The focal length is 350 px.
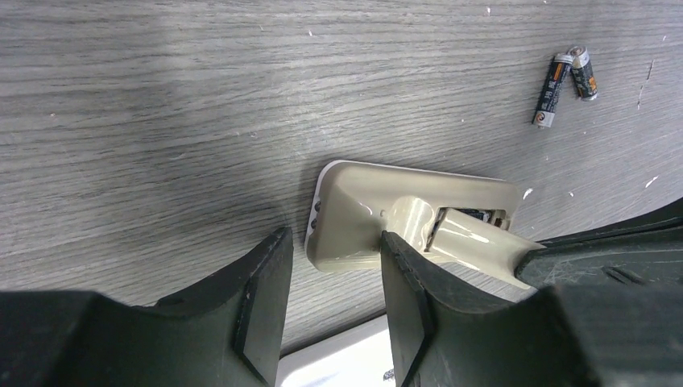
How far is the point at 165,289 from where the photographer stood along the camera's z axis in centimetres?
13.2

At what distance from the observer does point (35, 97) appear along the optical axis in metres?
0.094

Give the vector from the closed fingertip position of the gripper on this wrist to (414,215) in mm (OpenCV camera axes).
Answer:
(37, -9, 10)

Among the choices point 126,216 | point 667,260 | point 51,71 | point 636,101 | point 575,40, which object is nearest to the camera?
point 51,71

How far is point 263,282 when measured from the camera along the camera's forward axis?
0.303 ft

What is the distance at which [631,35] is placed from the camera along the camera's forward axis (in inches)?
9.53

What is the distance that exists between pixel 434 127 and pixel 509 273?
80 mm

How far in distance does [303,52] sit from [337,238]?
0.073 meters

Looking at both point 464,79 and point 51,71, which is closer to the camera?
point 51,71

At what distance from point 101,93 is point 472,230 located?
0.156 metres

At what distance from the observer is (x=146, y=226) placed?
0.396ft

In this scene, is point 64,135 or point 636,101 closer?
point 64,135

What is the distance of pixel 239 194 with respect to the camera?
0.441 ft

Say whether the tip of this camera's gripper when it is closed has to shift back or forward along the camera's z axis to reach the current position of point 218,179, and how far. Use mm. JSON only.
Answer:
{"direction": "back", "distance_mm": 22}

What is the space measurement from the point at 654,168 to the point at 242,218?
0.425 meters

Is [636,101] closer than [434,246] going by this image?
No

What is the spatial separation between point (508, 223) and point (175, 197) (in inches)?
6.90

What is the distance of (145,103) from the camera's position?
108 millimetres

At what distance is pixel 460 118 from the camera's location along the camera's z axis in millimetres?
182

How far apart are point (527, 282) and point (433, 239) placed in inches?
1.89

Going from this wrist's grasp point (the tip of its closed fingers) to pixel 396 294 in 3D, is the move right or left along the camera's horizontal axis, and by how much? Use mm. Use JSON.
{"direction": "right", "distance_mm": 20}

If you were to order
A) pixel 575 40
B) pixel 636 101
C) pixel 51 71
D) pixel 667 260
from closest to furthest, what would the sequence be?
pixel 51 71, pixel 667 260, pixel 575 40, pixel 636 101

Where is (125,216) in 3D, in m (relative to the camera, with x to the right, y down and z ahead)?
(-0.073, 0.007, 0.116)

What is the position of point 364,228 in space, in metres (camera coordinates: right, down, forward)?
(0.010, 0.015, 0.148)

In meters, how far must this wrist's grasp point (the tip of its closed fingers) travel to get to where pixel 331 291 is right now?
0.042

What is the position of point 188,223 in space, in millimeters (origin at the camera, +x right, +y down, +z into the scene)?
(-56, 11, 128)

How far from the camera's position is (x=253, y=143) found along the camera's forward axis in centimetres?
13.0
